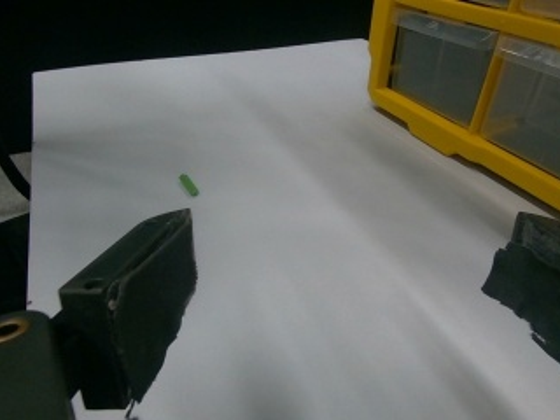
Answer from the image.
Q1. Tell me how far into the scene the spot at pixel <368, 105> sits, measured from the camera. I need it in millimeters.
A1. 422 millimeters

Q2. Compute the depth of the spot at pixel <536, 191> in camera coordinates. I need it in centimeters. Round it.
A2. 27 centimeters

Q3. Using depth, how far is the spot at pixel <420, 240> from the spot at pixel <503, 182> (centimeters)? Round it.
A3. 11 centimeters

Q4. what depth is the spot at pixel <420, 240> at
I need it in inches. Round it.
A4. 10 inches

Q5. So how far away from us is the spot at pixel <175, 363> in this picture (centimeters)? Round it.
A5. 18 centimeters

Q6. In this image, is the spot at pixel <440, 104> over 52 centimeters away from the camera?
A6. No

